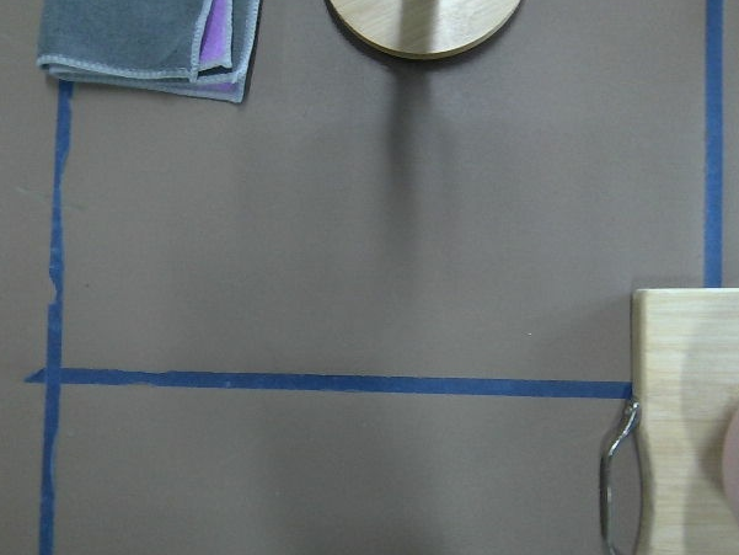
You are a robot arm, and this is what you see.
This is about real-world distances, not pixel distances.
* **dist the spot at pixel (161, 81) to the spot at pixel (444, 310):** 8.9 inches
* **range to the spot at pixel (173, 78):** 13.8 inches
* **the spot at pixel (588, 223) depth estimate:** 13.5 inches
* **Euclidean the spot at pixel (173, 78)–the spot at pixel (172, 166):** 2.1 inches
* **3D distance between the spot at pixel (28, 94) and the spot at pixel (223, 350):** 8.3 inches
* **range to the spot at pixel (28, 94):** 14.4 inches
